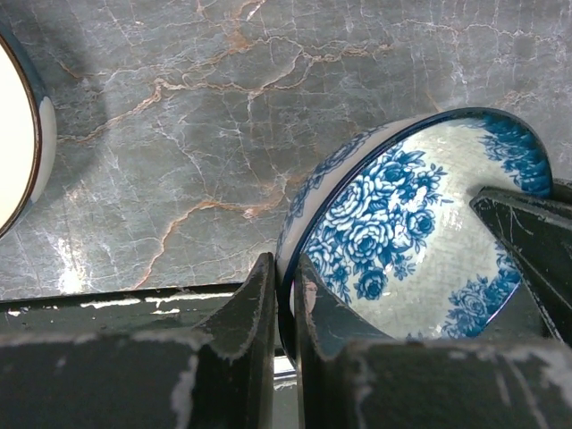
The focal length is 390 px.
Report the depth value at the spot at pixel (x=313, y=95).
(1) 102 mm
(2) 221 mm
2
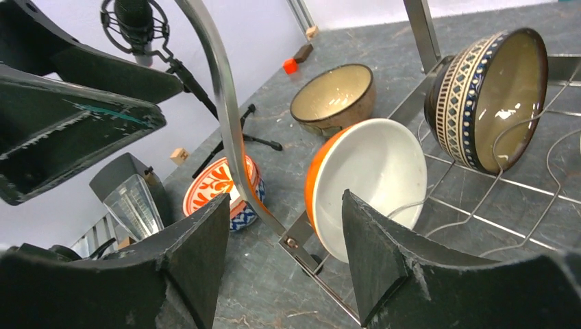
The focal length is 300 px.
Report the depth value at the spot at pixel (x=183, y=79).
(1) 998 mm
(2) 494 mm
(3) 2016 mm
2
